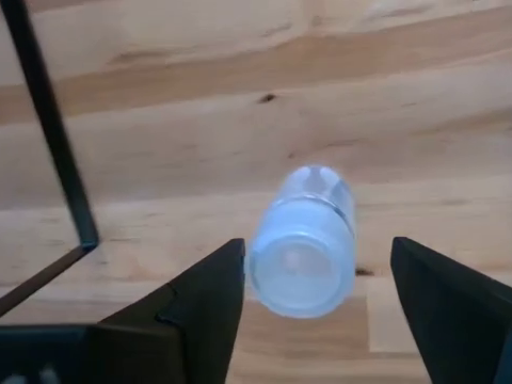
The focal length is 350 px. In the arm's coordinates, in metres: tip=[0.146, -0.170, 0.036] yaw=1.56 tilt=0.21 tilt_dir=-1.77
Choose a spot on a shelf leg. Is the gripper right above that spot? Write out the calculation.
Shelf leg: pixel (51, 129)
Where the gripper would land: (325, 250)
Gap right in the image ≈ -0.138 m
Gap up in the image ≈ 0.028 m
Image right, in the arm's axes = (cos(yaw), sin(yaw)) = (cos(1.56), sin(1.56)) = (0.011, 1.000)
Image up, in the arm's axes = (-sin(yaw), cos(yaw)) = (-1.000, 0.011)
Move = gap right * image right + gap up * image up = -0.138 * (0.011, 1.000) + 0.028 * (-1.000, 0.011) = (-0.030, -0.138) m
Target = tip + move = (0.146, -0.170) + (-0.030, -0.138) = (0.116, -0.308) m
Length of the move = sqrt((-0.030)^2 + (-0.138)^2) = 0.141 m
Lined up (within 0.02 m)? 0.141 >= 0.02, so no
